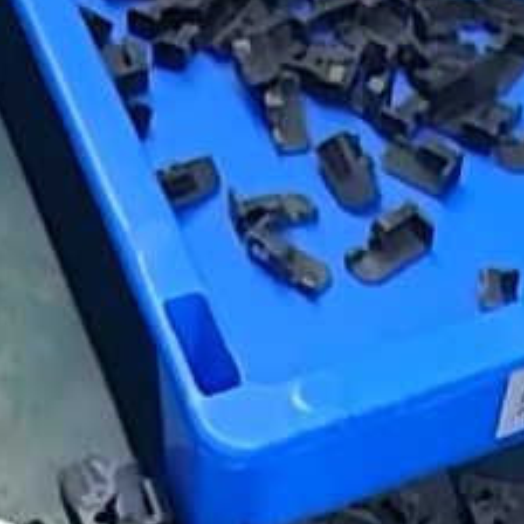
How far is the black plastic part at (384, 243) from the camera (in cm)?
33.9
